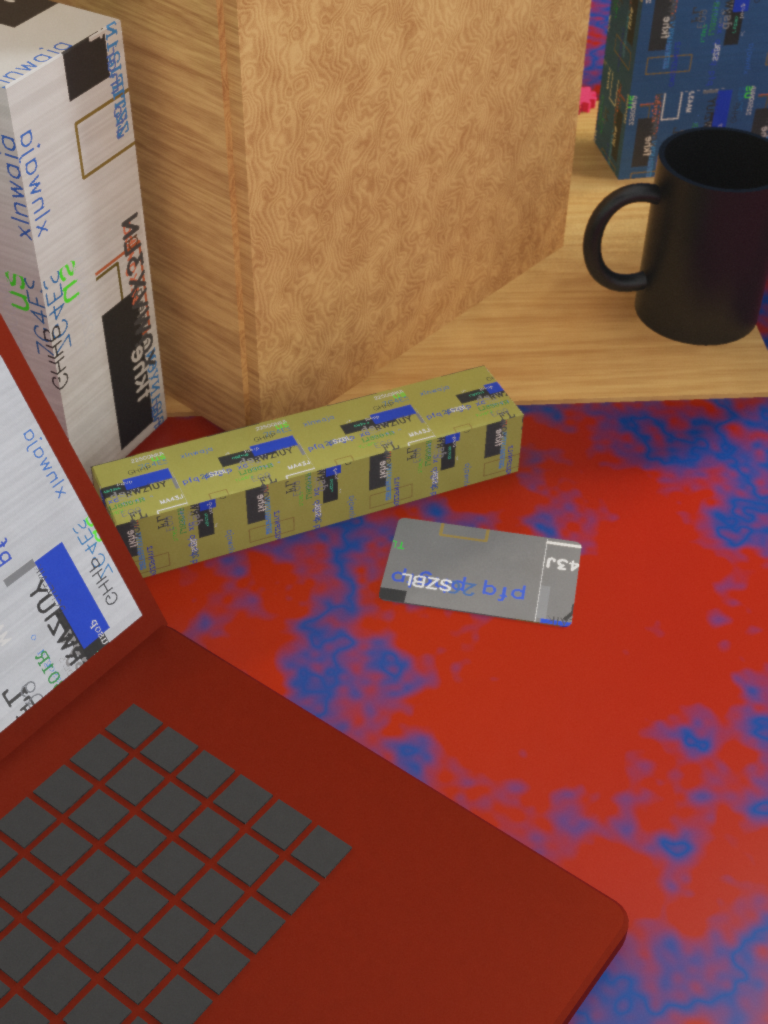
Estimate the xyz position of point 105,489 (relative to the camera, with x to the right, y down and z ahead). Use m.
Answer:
(-0.123, -0.010, 0.626)

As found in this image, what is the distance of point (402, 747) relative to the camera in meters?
0.570

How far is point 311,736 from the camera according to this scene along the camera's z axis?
558 millimetres

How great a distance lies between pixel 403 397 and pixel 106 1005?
1.037 ft

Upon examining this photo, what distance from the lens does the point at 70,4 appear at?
24.24 inches

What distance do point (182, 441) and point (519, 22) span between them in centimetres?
26.6

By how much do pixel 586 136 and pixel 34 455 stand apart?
0.520m

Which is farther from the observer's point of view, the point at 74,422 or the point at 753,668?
the point at 74,422

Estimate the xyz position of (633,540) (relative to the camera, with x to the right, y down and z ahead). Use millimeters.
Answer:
(116, 13, 660)

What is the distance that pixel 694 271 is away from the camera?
73.9cm

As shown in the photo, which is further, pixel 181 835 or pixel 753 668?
pixel 753 668

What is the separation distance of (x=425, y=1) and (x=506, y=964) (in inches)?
16.24

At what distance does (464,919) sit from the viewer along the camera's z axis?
500 millimetres

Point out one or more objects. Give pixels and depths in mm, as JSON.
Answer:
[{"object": "box", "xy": [309, 469], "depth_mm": 638}]

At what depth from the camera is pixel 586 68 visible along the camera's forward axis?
1019 millimetres

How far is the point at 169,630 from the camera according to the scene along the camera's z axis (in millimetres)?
599

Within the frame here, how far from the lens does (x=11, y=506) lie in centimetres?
55.0

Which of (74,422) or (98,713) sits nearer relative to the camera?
(98,713)
